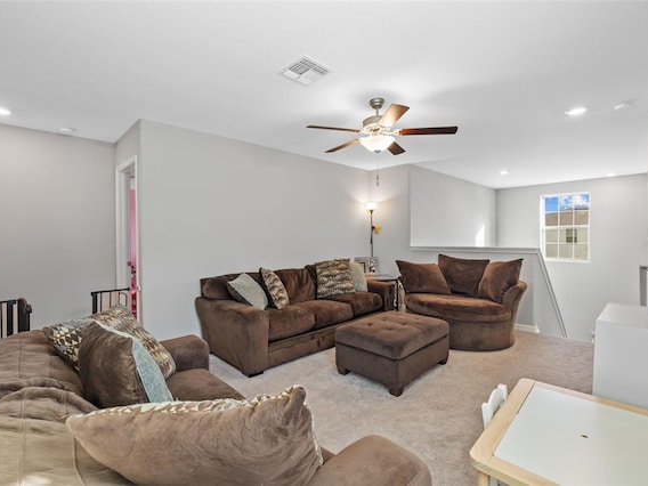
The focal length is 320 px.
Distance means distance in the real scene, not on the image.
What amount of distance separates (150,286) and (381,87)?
9.33 ft

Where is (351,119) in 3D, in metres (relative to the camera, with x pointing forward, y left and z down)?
(3.23, -0.28, -1.24)

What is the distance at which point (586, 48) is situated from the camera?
2.07 meters

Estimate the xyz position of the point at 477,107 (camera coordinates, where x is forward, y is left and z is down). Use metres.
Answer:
(3.02, -1.43, -1.26)

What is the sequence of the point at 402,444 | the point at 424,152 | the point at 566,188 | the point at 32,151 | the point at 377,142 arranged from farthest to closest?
the point at 566,188
the point at 424,152
the point at 32,151
the point at 377,142
the point at 402,444

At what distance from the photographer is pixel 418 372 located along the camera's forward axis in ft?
9.05

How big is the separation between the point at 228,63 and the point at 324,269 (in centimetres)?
279

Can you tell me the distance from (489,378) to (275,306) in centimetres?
217

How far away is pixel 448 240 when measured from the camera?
20.9 ft

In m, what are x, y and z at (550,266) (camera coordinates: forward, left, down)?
(7.13, -4.96, 0.51)

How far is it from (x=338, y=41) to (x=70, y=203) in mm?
3661

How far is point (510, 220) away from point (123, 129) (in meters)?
7.96

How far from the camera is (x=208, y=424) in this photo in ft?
2.22

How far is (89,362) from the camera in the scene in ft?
3.94

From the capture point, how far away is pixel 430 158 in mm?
4914

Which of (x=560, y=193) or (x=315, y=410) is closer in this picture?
(x=315, y=410)

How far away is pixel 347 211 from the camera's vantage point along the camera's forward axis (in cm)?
548

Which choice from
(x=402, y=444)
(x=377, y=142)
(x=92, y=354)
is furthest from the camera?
(x=377, y=142)

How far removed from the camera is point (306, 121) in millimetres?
3302

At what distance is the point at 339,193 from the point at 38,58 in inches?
153

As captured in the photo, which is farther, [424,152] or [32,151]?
[424,152]

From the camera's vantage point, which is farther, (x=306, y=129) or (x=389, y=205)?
(x=389, y=205)

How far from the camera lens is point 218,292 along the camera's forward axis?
11.3 feet
